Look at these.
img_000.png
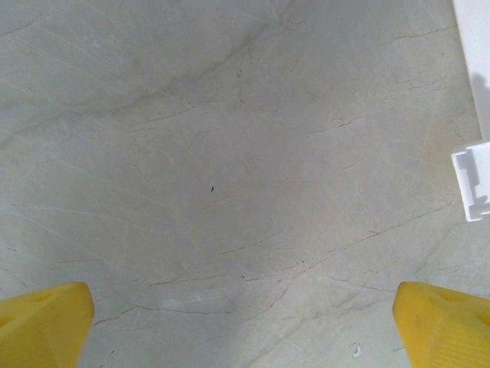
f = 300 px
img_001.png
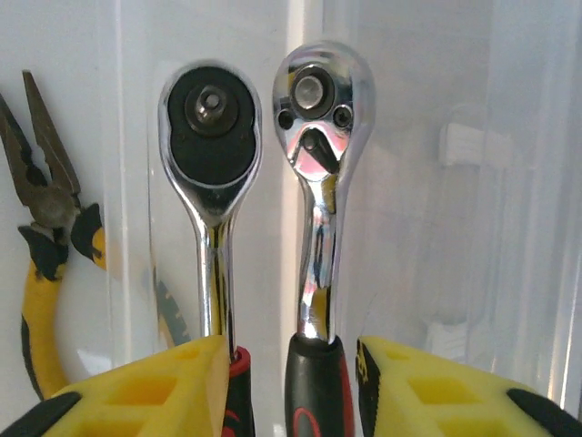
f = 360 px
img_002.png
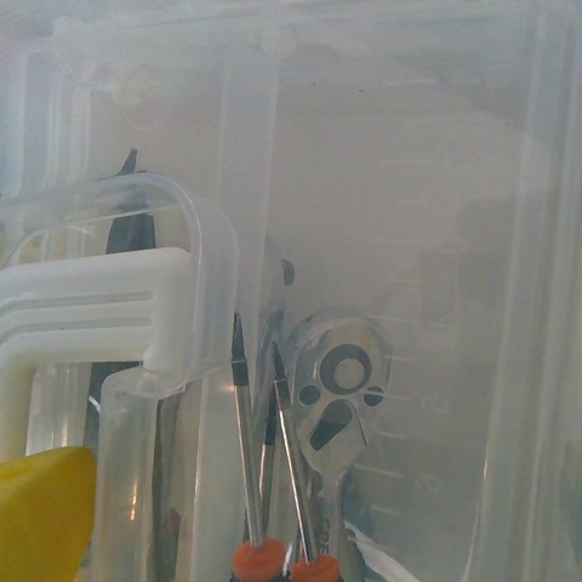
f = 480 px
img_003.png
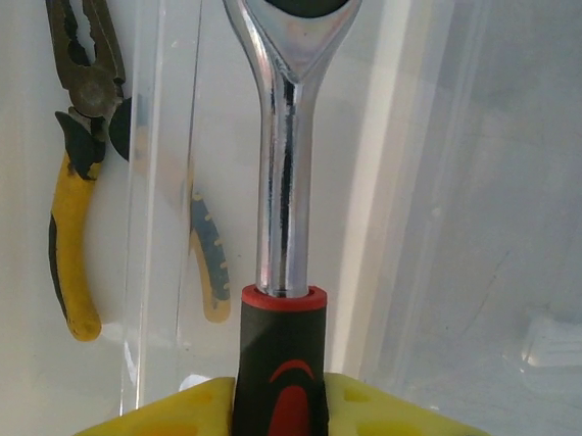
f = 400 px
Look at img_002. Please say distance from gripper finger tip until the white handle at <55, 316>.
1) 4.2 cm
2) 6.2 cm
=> 2) 6.2 cm
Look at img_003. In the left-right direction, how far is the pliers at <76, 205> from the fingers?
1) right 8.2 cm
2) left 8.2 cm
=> 2) left 8.2 cm
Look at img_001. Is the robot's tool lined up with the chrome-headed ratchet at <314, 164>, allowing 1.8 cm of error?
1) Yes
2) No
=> 2) No
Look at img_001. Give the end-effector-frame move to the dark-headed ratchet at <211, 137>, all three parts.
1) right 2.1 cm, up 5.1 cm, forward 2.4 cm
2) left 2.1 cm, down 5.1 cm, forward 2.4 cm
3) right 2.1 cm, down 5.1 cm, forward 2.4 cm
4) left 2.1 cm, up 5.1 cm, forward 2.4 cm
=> 4) left 2.1 cm, up 5.1 cm, forward 2.4 cm
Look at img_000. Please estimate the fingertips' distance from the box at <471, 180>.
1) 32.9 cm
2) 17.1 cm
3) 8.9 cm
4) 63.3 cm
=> 2) 17.1 cm
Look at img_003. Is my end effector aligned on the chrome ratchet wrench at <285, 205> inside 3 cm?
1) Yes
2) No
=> 2) No
